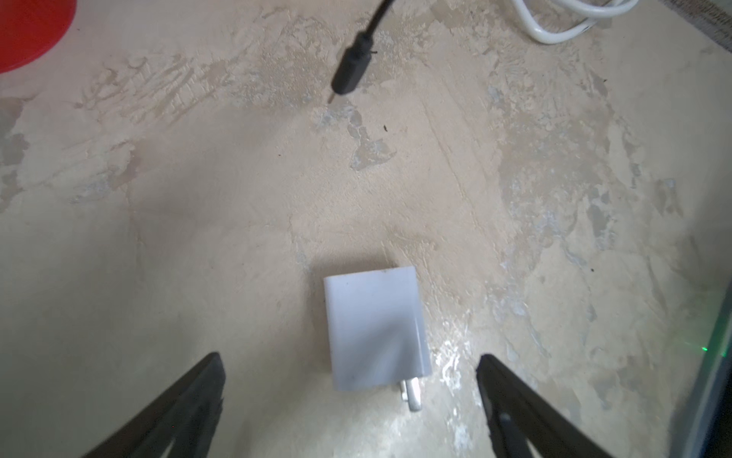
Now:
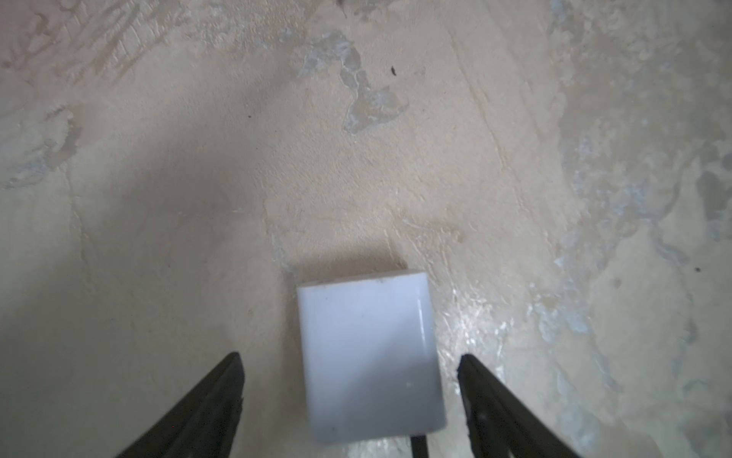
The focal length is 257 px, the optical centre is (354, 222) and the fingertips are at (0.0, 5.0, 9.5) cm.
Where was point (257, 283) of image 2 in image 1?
[285, 281]
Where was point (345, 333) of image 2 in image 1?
[360, 308]
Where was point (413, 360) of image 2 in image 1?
[410, 328]
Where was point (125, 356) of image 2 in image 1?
[171, 342]
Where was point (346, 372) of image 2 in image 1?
[361, 336]
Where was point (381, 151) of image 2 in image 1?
[377, 184]
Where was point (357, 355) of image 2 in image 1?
[369, 325]
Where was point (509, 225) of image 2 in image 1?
[469, 238]
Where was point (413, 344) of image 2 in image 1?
[409, 316]
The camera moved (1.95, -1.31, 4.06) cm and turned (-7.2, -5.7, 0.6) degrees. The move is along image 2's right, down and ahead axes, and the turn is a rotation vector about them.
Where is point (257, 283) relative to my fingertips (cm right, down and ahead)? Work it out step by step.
In image 1: (285, 281)
Lens distortion: small
With the camera's turn undone = (285, 281) rotated by (7.2, 5.7, -0.6) degrees = (313, 247)
Parallax in x = 313 - 257 = 56 px
Pixels from centre = 313 - 354 = -41 px
Depth = (focal length * move right - pixels from centre * move ahead) / parallax = (257 * 1.95 - (-41) * 4.06) / 56 = (501.15 - (-166.46)) / 56 = 667.61 / 56 = 11.9 cm
Right of the camera = (x - centre x) * depth / focal length = (257 - 354) * 11.9 / 257 = -4.5 cm
Down from the camera = (y - centre y) * depth / focal length = (283 - 222) * 11.9 / 257 = 2.8 cm
Offset = (right, down, depth) - fingertips = (-4.5, 2.8, 11.9) - (0.0, 5.0, 9.5) = (-4.5, -2.2, 2.4) cm
Between the fingers? no
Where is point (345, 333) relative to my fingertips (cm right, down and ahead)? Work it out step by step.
In image 1: (360, 308)
Lens distortion: small
With the camera's turn undone = (360, 308) rotated by (7.2, 5.7, -0.6) degrees = (386, 274)
Parallax in y = 274 - 333 = -59 px
Pixels from centre = 274 - 222 = 52 px
Depth = (focal length * move down - pixels from centre * move ahead) / parallax = (257 * (-1.31) - 52 * 4.06) / (-59) = (-336.67 - 211.12) / (-59) = -547.79 / (-59) = 9.3 cm
Right of the camera ~ -0.3 cm
Down from the camera ~ 3.8 cm
Offset = (right, down, depth) - fingertips = (-0.3, 3.8, 9.3) - (0.0, 5.0, 9.5) = (-0.3, -1.2, -0.2) cm
Between the fingers? maybe
